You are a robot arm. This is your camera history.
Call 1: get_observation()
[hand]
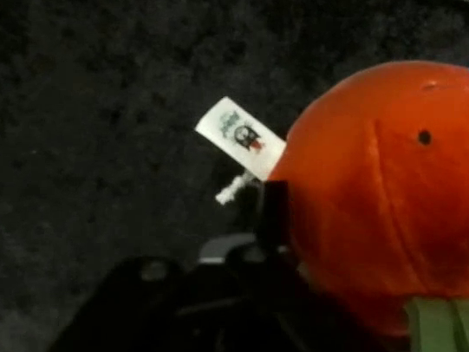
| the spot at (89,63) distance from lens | 22 cm |
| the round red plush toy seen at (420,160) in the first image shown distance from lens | 14 cm |
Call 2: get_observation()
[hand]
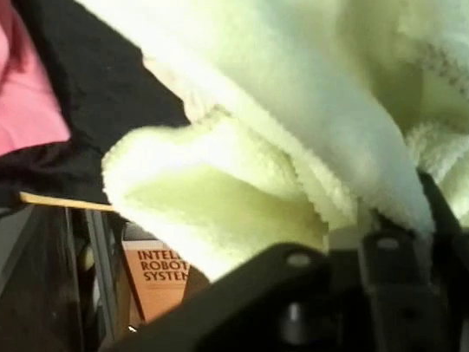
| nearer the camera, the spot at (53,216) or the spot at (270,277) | the spot at (270,277) |
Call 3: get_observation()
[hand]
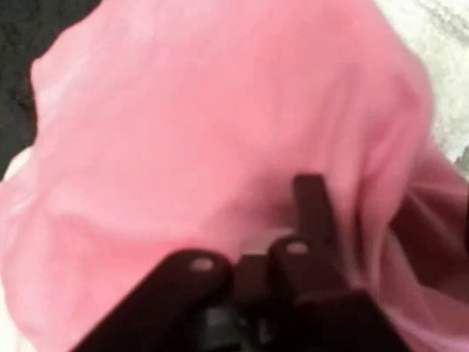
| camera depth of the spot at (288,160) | 16 cm |
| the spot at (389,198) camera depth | 15 cm |
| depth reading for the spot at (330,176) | 16 cm |
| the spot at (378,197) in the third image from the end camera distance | 15 cm |
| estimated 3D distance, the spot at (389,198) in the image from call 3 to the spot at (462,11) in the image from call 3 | 6 cm |
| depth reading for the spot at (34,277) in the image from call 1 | 22 cm |
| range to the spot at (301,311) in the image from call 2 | 12 cm |
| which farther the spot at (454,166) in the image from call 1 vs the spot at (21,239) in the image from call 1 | the spot at (21,239) in the image from call 1 |
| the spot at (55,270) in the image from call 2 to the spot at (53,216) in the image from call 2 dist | 15 cm |
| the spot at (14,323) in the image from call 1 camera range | 22 cm |
